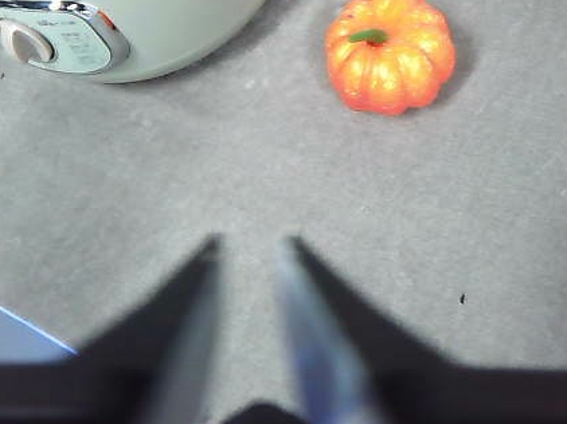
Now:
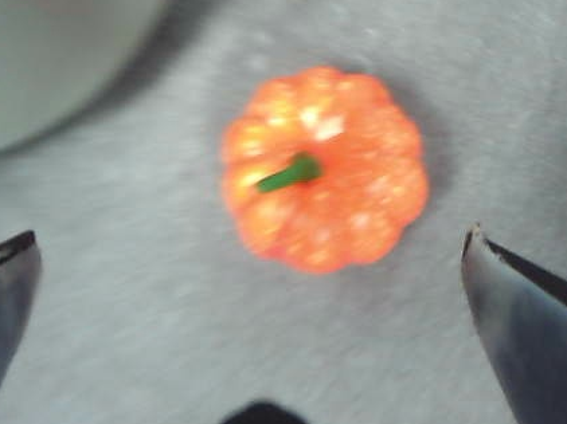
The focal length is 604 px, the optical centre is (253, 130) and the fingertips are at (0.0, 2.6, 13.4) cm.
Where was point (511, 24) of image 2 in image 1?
out of view
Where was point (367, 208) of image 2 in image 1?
[417, 54]
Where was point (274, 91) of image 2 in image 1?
[355, 3]
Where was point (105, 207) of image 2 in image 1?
[246, 103]
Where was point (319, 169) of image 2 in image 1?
[387, 36]
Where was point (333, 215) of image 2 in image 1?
[396, 59]
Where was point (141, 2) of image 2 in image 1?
out of view
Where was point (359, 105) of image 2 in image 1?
[408, 2]
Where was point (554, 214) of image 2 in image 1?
[542, 77]
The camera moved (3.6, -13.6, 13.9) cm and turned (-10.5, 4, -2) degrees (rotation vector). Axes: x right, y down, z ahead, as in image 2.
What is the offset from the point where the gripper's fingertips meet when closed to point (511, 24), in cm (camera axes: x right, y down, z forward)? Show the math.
Same point in image 1: out of view, so can't triangulate
Depth by eye ~ 28.0 cm
Right of the camera ~ 11.8 cm
Down from the camera ~ -4.9 cm
Offset = (right, down, depth) - fingertips = (11.8, -4.9, 28.0) - (0.0, 2.6, 13.4) = (11.8, -7.5, 14.6) cm
If I closed now, would that point be between the fingertips? no
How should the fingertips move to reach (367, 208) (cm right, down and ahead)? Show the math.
Same point in image 1: (417, 54)
Lens distortion: small
With the camera's turn undone = (417, 54) rotated by (10.5, -4, 2) degrees = (383, -55)
Disparity in y = -55 - 208 = -263 px
Pixels from centre = -55 - 130 = -185 px
Depth = (focal length * move down - pixels from centre * move ahead) / disparity = (604 * (-13.6) - (-185) * 13.9) / (-263) = (-8214.4 - (-2571.5)) / (-263) = -5642.9 / (-263) = 21.5 cm
Right of the camera = (x - centre x) * depth / focal length = (367 - 253) * 21.5 / 604 = 4.1 cm
Down from the camera = (y - centre y) * depth / focal length = (208 - 130) * 21.5 / 604 = 2.8 cm
Offset = (right, down, depth) - fingertips = (4.1, 2.8, 21.5) - (0.0, 2.6, 13.4) = (4.1, 0.2, 8.1) cm
If I closed now, would that point be between the fingertips? no
